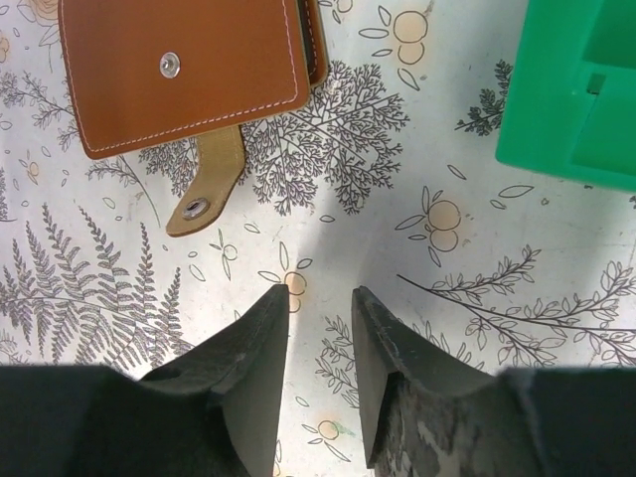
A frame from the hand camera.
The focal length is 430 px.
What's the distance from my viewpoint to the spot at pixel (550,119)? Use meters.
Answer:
Depth: 0.084 m.
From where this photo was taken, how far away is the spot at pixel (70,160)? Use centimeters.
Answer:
Estimated at 21.3 cm.
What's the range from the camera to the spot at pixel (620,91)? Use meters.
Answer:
Somewhere near 0.076 m.
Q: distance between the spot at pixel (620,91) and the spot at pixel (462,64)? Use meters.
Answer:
My estimate is 0.060 m.
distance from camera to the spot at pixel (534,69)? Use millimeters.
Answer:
It's about 77 mm away.
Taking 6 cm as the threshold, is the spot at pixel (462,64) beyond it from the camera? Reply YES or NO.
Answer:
YES.
